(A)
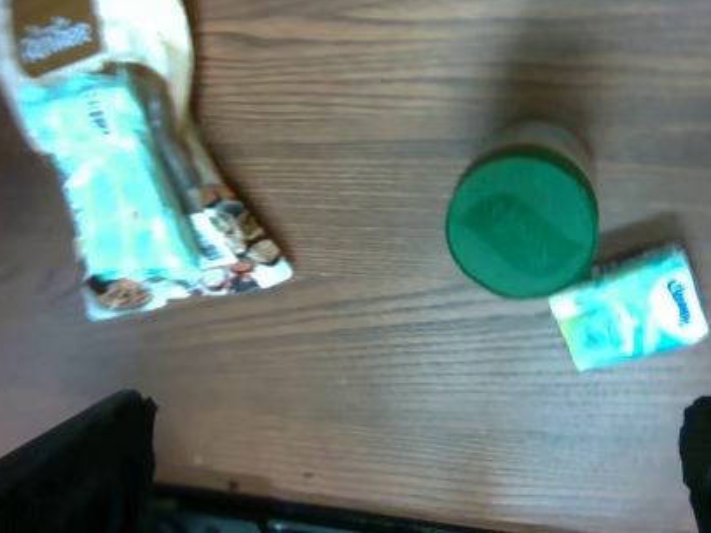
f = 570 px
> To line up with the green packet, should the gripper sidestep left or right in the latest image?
Right.
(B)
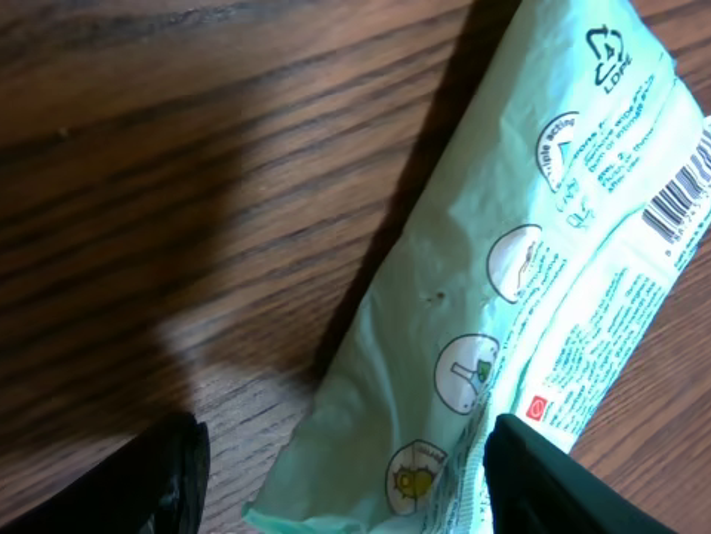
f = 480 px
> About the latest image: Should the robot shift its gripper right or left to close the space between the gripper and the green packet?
Right.
